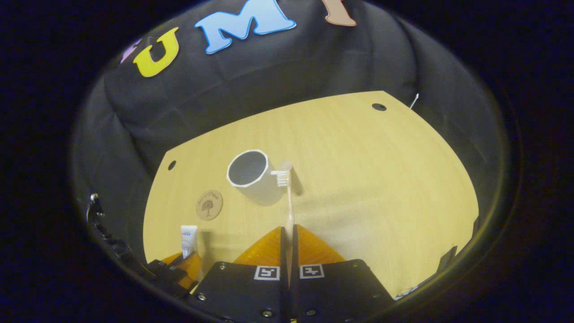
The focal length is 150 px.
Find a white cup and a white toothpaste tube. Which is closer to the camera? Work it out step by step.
White cup: pixel (250, 167), depth ≈ 27.7 cm
White toothpaste tube: pixel (188, 229), depth ≈ 21.2 cm
Compare the depths: 21.2 < 27.7
Answer: white toothpaste tube
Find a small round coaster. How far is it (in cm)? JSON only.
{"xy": [210, 202], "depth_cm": 33.7}
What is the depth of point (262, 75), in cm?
44.8
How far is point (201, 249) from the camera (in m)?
0.265
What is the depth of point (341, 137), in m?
0.362
